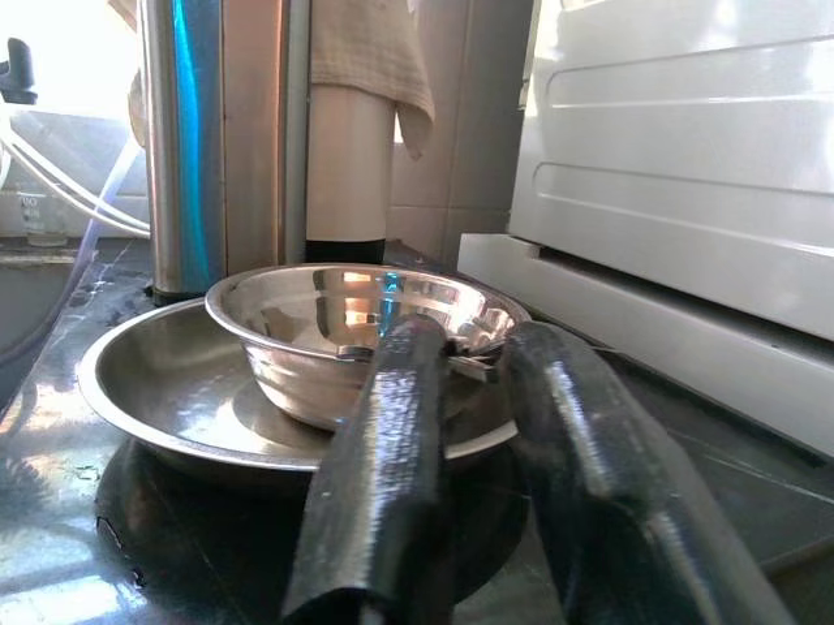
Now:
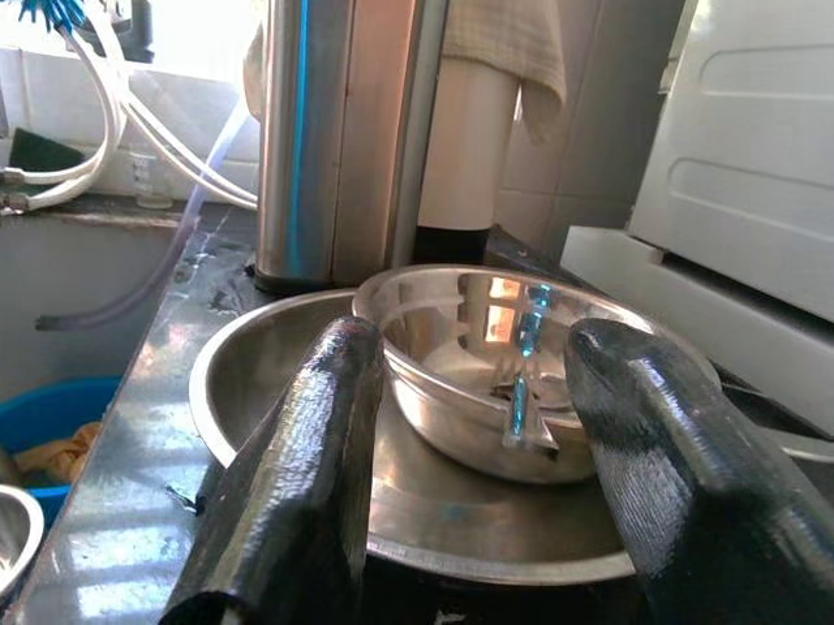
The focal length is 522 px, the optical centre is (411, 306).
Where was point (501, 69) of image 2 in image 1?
[374, 94]
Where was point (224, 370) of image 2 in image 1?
[115, 360]
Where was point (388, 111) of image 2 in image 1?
[266, 132]
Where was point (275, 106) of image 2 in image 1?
[158, 133]
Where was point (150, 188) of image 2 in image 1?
[42, 226]
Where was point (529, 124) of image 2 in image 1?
[408, 142]
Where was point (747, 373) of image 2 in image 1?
[611, 340]
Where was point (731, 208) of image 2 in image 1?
[583, 201]
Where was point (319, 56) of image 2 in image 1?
[196, 86]
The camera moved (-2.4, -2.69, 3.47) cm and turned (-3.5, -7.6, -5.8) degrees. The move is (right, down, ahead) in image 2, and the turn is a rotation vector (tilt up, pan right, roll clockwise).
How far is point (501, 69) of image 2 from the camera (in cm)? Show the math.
Match in image 1: (374, 94)
Lens distortion: small
Without the rotation = (374, 94) rotated by (3.5, 7.6, 5.8) degrees = (467, 56)
Parallax in x = 467 - 501 = -34 px
Pixels from centre = 467 - 411 = 56 px
Depth = (focal length × move right - pixels from centre × move ahead) / parallax = (522 × (-2.4) - 56 × 3.47) / (-34) = (-1252.8 - 194.32) / (-34) = -1447.12 / (-34) = 42.6 cm
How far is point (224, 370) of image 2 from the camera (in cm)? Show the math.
Match in image 1: (115, 360)
Lens distortion: small
Without the rotation = (115, 360) rotated by (3.5, 7.6, 5.8) degrees = (199, 301)
Parallax in y = 301 - 370 = -69 px
Pixels from centre = 301 - 306 = -5 px
Depth = (focal length × move down - pixels from centre × move ahead) / parallax = (522 × (-2.69) - (-5) × 3.47) / (-69) = (-1404.18 - (-17.35)) / (-69) = -1386.83 / (-69) = 20.1 cm
